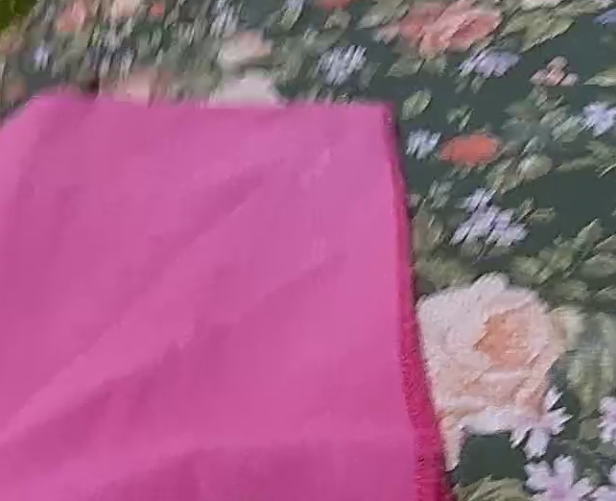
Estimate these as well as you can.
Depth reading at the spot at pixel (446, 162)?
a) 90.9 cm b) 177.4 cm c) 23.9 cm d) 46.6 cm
c)
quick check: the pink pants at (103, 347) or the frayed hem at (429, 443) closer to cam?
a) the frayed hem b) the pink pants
a)
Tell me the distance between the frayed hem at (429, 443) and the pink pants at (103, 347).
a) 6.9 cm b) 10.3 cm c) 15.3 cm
b)
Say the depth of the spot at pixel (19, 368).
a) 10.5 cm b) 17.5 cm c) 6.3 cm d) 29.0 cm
b)
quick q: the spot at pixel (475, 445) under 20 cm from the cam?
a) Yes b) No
a)
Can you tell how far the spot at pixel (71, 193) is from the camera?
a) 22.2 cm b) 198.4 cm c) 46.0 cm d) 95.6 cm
a)
